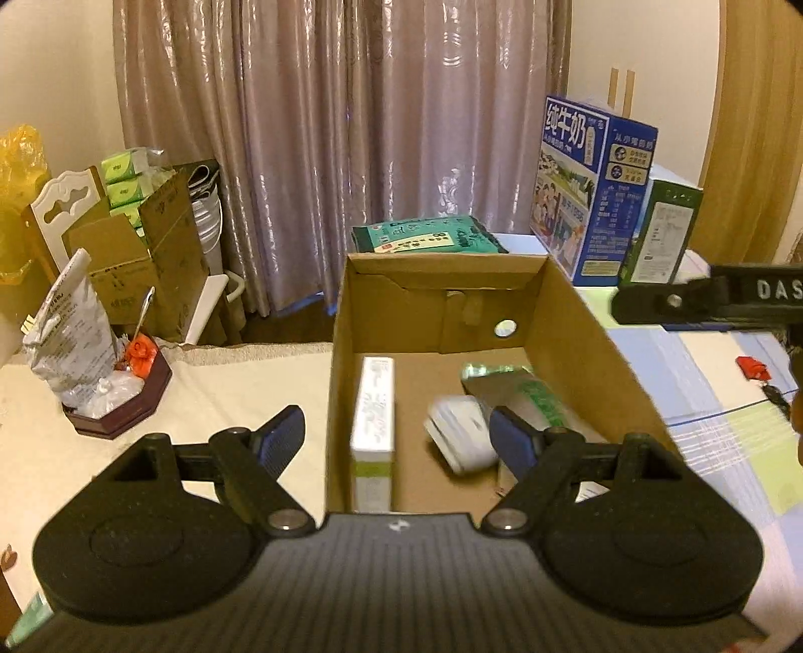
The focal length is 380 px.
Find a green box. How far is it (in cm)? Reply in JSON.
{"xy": [658, 231], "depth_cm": 48.0}
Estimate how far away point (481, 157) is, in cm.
133.2
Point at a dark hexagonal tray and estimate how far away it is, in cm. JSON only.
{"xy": [116, 402], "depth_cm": 59.7}
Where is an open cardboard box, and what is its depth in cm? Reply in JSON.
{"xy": [568, 321], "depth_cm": 32.8}
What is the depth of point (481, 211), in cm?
148.2
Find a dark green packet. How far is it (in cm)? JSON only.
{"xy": [426, 233], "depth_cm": 56.6}
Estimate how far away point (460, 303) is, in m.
0.386
